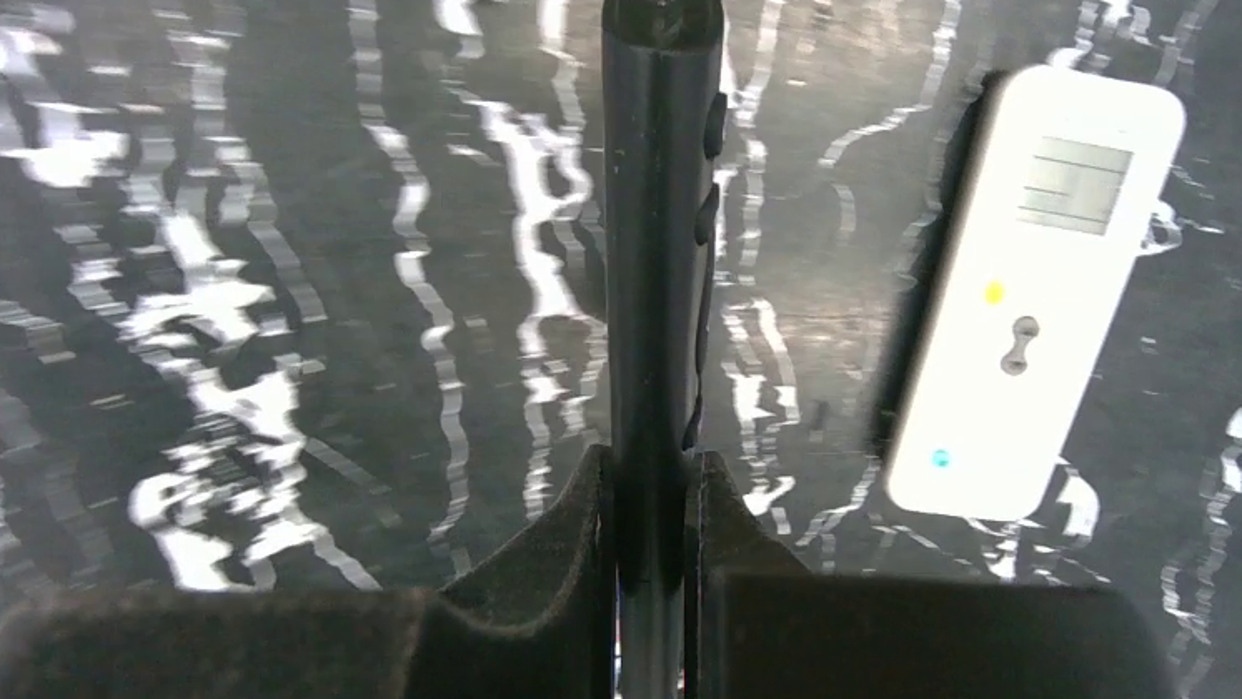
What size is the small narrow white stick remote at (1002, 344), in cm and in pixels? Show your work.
True span ≈ 13.0 cm
Edge pixels: (941, 513), (1099, 76)
Span in the image = √((1099 - 941)² + (513 - 76)²) = 465 px
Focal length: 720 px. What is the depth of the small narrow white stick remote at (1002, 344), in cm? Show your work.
Distance from the camera = focal length × true span / span in the image = 720 × 13.0 / 465 = 20.1 cm
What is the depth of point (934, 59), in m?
0.198
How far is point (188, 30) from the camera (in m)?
0.187
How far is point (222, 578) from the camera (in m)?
0.250
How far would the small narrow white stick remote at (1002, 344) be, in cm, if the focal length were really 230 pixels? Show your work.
Distance from the camera = focal length × true span / span in the image = 230 × 13.0 / 465 = 6.4 cm
